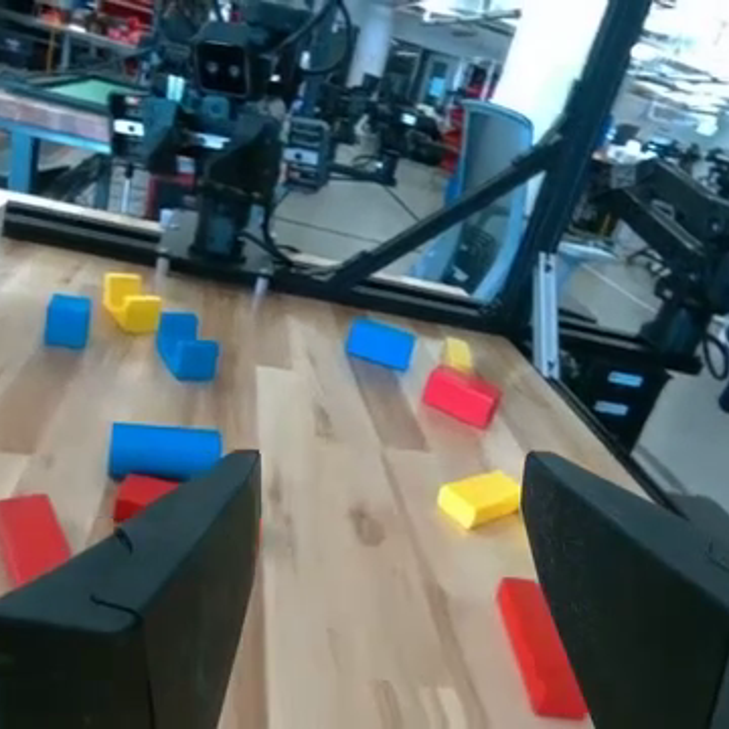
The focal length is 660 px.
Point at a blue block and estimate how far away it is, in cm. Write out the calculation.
Location: (167, 452)
Edge pixels: (165, 426), (165, 476)
Size in pixels = 476 - 426 = 50 px
Actual size ≈ 2.9 cm
Depth = focal length · actual size / size in pixels = 660 · 2.9 / 50 = 38.3 cm
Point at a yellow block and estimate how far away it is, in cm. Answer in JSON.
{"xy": [482, 497], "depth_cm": 43.5}
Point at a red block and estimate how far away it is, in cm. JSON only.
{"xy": [31, 537], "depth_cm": 30.0}
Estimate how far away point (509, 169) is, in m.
0.728
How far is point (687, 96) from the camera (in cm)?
366.7
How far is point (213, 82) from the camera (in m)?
0.529
